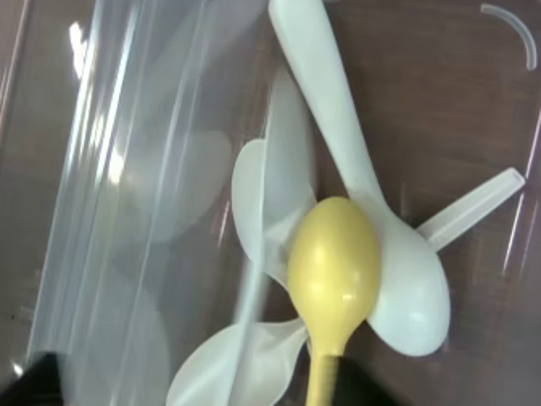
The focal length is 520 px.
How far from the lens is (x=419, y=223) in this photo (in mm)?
218

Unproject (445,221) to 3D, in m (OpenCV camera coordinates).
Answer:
(0.065, 0.007, 0.209)

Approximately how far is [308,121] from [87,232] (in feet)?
0.394

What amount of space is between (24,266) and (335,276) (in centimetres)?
16.7

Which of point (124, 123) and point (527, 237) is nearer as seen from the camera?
point (527, 237)

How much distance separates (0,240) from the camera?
0.262 metres

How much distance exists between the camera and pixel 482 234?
0.698 ft

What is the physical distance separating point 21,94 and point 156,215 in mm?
103

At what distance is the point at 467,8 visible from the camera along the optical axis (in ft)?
0.702

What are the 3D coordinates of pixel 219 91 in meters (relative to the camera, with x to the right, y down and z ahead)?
(-0.024, -0.051, 0.236)

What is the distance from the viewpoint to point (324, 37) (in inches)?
8.50

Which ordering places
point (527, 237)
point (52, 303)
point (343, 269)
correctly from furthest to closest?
point (52, 303) → point (527, 237) → point (343, 269)

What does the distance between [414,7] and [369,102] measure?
1.64 inches

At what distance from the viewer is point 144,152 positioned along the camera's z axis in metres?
0.244

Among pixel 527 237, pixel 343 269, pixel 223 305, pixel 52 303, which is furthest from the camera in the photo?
pixel 52 303

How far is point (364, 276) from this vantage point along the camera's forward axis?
0.610 feet

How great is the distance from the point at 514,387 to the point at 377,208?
0.083 m

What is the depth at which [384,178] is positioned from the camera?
22.1 centimetres

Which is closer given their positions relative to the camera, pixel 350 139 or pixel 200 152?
pixel 350 139

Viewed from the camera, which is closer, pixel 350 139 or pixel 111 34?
pixel 350 139

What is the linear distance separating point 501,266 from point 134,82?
177 mm

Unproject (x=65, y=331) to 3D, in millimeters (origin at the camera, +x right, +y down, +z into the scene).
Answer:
(-103, 65, 253)

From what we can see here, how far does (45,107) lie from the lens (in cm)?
25.8
